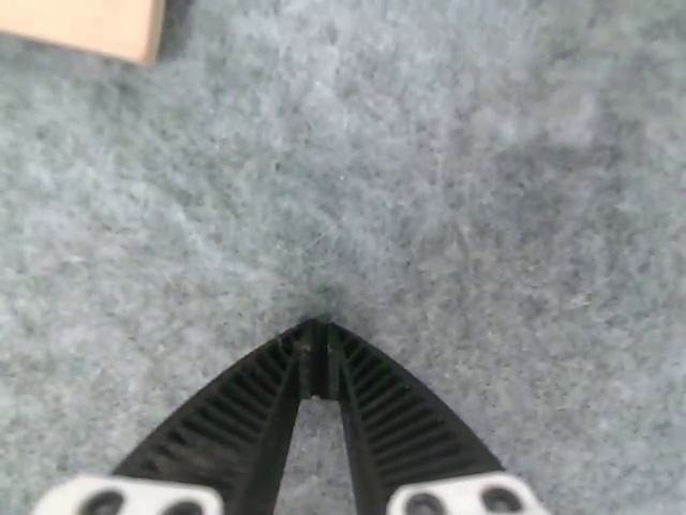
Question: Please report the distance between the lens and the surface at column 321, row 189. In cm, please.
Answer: 11.1

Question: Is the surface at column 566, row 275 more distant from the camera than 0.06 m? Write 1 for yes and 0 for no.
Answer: 1

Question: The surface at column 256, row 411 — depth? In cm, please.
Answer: 9.4

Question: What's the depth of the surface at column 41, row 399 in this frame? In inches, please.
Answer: 4.6

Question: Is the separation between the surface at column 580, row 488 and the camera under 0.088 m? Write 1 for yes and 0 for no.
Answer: 0

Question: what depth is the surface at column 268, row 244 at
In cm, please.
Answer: 11.2

